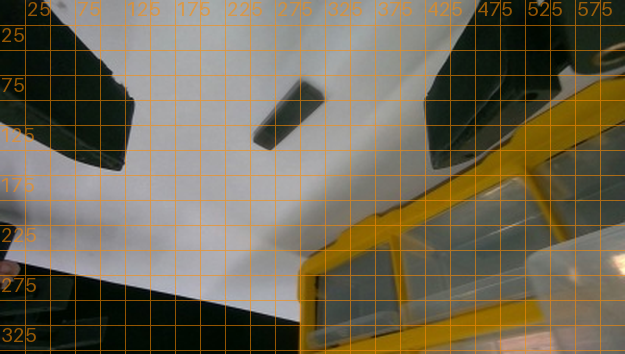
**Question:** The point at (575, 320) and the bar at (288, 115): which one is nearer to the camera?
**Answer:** the point at (575, 320)

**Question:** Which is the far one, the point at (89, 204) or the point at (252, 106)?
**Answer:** the point at (89, 204)

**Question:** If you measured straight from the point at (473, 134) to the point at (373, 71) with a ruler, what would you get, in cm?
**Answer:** 13.5 cm

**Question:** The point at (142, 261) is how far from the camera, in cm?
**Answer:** 41.6 cm

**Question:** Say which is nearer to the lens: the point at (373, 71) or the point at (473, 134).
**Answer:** the point at (473, 134)

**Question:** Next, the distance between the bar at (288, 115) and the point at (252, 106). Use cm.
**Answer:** 2.6 cm

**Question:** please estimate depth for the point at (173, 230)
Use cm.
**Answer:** 35.3 cm

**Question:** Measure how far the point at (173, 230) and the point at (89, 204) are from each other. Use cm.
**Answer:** 8.4 cm

